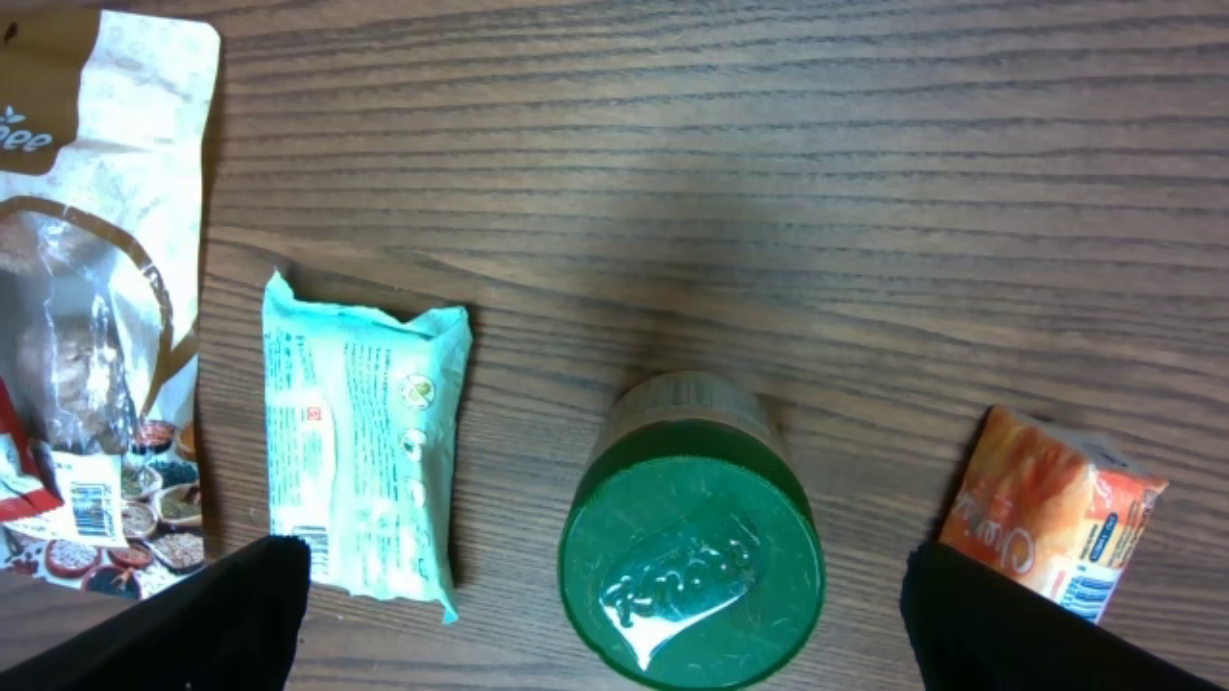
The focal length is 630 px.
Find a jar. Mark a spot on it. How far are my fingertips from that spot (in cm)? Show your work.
Where the fingertips would meet: at (607, 571), depth ≈ 9.5 cm
Jar: at (694, 557), depth ≈ 14.9 cm
Ahead = object depth - fingertip depth = 14.9 - 9.5 = 5.4 cm
Right of the fingertips ≈ 2.1 cm
Down from the fingertips ≈ 1.7 cm
Total distance = sqrt(ahead^2 + right^2 + down^2) = sqrt(5.4^2 + 2.1^2 + 1.7^2) = 6.0 cm
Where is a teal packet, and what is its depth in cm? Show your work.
Pixel: (365, 442)
Edges: (266, 444), (456, 453)
Size in the image = sqrt((456 - 266)^2 + (453 - 444)^2) = 190 px
Actual size ≈ 7.0 cm
Depth = focal length * actual size / size in the image = 630 * 7.0 / 190 = 23.2 cm
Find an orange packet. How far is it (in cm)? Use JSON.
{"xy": [1049, 509], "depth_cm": 17.2}
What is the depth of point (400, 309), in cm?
23.6
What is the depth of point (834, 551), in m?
0.232
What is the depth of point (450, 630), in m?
0.262
